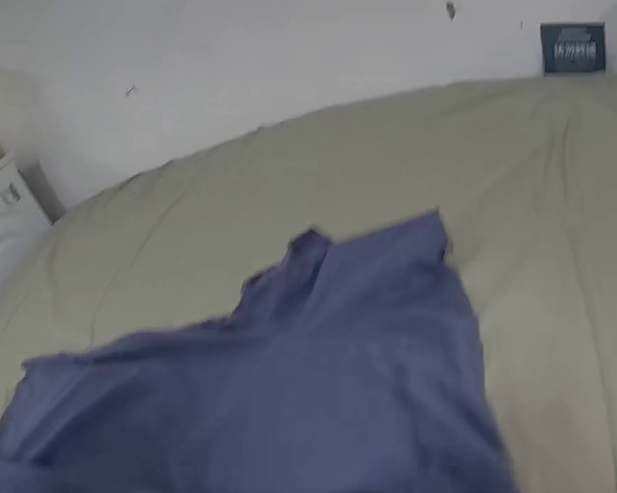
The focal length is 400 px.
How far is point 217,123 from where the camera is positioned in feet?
3.956

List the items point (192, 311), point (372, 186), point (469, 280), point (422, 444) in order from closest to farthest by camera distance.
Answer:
point (422, 444)
point (469, 280)
point (192, 311)
point (372, 186)

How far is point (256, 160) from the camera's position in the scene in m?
0.813

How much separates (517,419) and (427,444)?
61 mm

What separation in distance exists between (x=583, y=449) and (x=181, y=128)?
1.325m

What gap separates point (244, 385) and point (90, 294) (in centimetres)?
45.1

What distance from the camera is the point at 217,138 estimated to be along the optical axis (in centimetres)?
123.4

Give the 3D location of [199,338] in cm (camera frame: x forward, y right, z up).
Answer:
(35.7, -10.4, -8.0)

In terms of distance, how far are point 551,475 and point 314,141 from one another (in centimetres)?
70.1

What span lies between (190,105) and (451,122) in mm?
869

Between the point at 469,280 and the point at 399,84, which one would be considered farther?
the point at 399,84

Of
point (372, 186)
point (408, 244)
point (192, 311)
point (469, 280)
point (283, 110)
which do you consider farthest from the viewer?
point (283, 110)

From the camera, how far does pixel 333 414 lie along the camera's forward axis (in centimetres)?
24.6

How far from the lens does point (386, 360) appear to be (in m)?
0.262

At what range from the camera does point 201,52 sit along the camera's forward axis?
1.093 m

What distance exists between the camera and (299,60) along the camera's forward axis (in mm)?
1043

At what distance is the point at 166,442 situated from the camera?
28.3cm

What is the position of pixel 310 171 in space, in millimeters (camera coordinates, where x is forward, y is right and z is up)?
(637, -1, 119)

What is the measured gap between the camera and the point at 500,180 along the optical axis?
1.365 feet

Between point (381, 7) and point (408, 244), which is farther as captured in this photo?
point (381, 7)

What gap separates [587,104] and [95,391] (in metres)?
0.786

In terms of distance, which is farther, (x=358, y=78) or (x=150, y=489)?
(x=358, y=78)

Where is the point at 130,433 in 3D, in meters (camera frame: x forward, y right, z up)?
(0.299, -0.162, -0.146)
